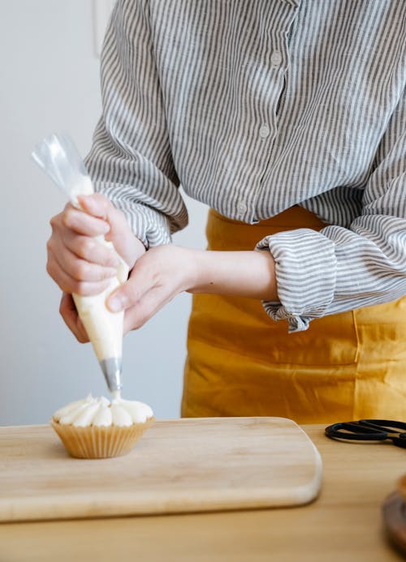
<question>How far would I have to move to get from the paper cupcake liner at x=100, y=439 to the cupcake at x=101, y=426 in a straight line?</question>
<answer>My estimate is 10mm.</answer>
<question>Measure longest side of the whipped cream swirl.</question>
<answer>Roughly 74mm at its longest.</answer>
<question>So how long's the cupcake?</question>
<answer>Roughly 72mm at its longest.</answer>
<question>In this picture, how far from the camera is the piping bag at x=88, y=306?</question>
<answer>I'd say 850mm.</answer>
<question>What distance separates the cupcake from the camera?</question>
<answer>831mm.</answer>
